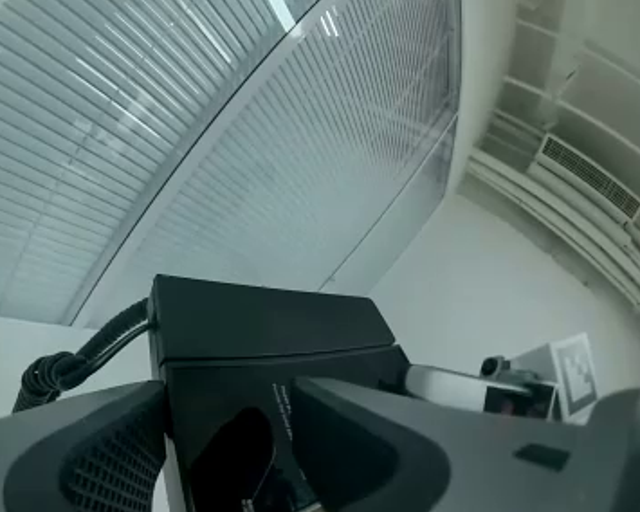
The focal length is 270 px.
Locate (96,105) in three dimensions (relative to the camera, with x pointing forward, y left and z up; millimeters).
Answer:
(288, 324, 242)

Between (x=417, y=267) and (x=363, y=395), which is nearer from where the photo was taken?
(x=363, y=395)

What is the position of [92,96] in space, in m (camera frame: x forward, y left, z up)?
(0.275, 0.321, 0.252)

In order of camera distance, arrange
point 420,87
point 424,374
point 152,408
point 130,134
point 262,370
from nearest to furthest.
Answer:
point 152,408 → point 262,370 → point 424,374 → point 130,134 → point 420,87

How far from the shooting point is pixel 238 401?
9.2 centimetres

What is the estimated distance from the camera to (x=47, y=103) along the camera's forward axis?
8.89 inches

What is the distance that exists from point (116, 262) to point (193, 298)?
508mm

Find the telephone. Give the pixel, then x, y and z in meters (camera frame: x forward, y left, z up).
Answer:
(262, 343), at (0.108, 0.022, -0.036)

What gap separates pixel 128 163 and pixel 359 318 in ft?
1.547

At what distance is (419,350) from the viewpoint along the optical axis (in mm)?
2348

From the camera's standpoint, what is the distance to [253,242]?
82.5 cm

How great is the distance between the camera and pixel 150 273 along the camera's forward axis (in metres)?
0.575

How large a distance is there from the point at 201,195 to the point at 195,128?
0.526 feet

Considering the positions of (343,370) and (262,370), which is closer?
(262,370)

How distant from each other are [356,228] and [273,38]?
3.251ft

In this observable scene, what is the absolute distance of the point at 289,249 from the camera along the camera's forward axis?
1.020m

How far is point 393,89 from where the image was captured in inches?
35.55

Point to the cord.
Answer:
(76, 357)

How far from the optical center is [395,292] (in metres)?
2.469
